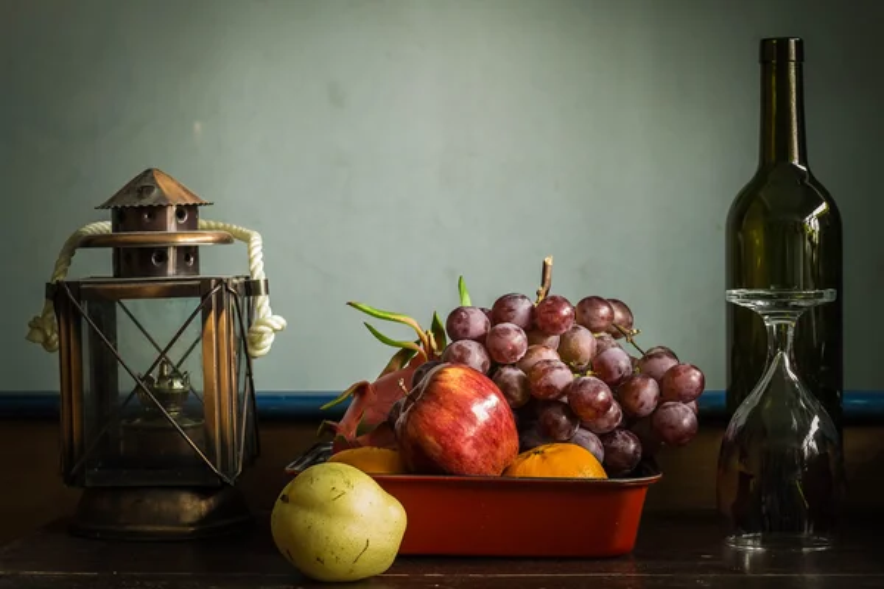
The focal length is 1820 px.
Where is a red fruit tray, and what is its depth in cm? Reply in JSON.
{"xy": [513, 513], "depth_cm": 109.0}
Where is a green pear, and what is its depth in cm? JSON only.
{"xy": [338, 523], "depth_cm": 103.4}
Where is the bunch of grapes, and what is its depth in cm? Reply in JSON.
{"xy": [578, 374], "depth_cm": 115.1}
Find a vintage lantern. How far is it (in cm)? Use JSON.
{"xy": [158, 367], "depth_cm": 118.9}
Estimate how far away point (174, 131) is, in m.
1.40
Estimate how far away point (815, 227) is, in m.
1.19
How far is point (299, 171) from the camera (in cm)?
139.1
